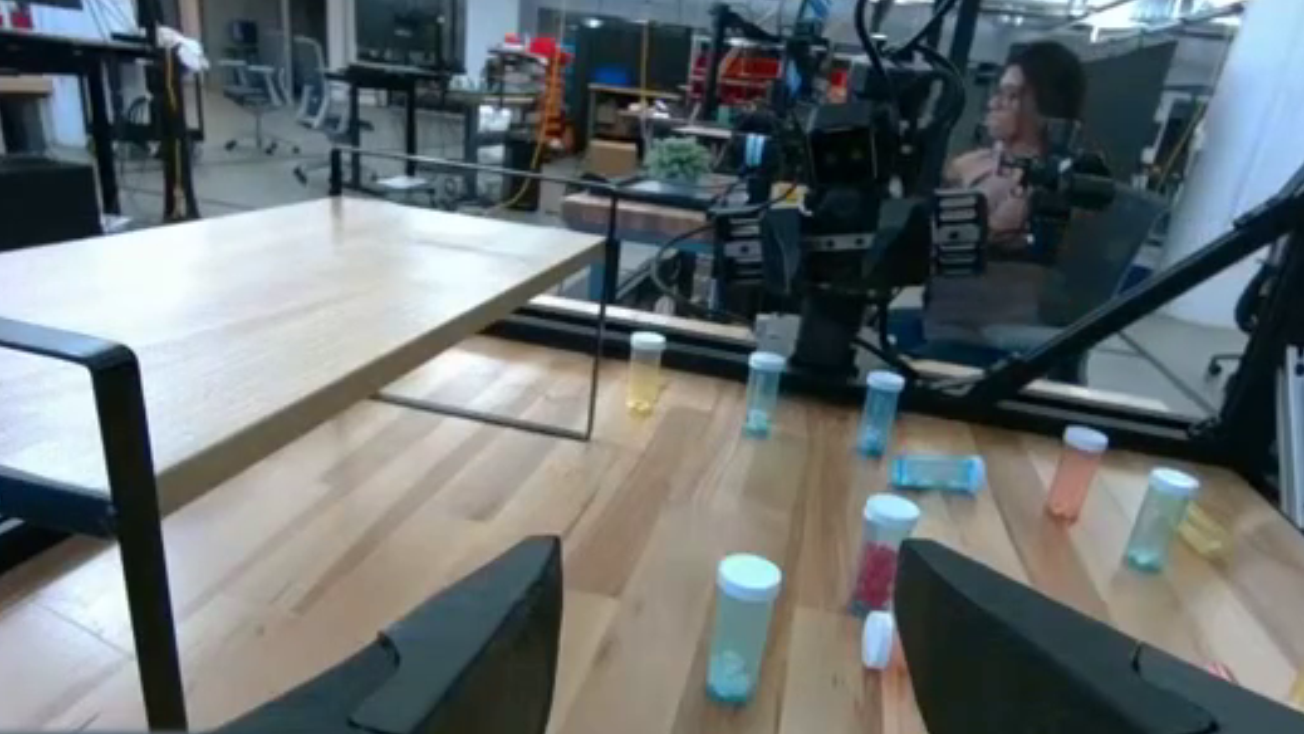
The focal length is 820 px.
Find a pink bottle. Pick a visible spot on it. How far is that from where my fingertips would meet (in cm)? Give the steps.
Where the fingertips would meet: at (747, 579), depth ≈ 11.0 cm
Pink bottle: at (1081, 441), depth ≈ 54.8 cm
Forward = object depth − fingertip depth = 54.8 − 11.0 = 43.8 cm
Right of the fingertips ≈ 26.7 cm
Down from the fingertips ≈ -1.6 cm
Straight-line distance = √(forward² + right² + down²) = √(43.8² + 26.7² + (-1.6)²) = 51.3 cm
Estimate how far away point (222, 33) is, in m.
4.253
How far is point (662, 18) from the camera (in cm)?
409.2
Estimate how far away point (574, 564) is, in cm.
44.0
